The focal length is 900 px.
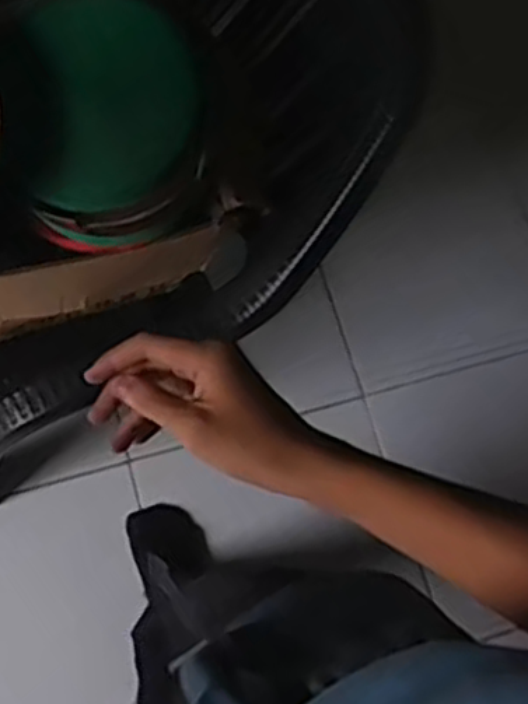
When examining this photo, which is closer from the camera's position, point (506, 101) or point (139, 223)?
point (139, 223)

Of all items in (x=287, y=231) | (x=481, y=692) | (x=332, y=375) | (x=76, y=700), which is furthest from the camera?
(x=332, y=375)

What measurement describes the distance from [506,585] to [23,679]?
108.7 cm

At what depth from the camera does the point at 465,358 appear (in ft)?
5.152

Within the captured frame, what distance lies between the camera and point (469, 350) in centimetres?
157.2

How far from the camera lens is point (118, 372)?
1.723ft

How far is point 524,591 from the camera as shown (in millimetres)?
485

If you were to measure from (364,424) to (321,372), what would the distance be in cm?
11.1

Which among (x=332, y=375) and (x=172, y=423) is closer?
(x=172, y=423)

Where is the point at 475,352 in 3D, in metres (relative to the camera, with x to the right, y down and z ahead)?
(0.354, -0.004, 1.570)

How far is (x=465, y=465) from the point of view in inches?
61.31

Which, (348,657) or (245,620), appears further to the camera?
(245,620)

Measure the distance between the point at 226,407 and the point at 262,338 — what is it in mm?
1045

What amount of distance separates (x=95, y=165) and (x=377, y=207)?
795mm

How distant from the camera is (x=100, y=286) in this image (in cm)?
95.7

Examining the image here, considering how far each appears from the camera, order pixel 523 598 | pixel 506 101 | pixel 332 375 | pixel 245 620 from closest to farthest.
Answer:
pixel 523 598 < pixel 245 620 < pixel 332 375 < pixel 506 101

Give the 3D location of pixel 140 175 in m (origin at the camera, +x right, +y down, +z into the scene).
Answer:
(-0.117, -0.168, 0.836)

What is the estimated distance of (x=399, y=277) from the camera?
1565mm

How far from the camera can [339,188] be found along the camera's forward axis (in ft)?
3.237

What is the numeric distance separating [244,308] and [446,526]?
1.800 feet

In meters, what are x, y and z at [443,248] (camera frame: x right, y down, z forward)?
(0.306, -0.181, 1.569)

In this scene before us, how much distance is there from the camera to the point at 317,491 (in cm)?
50.4

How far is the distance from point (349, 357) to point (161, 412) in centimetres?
106.2
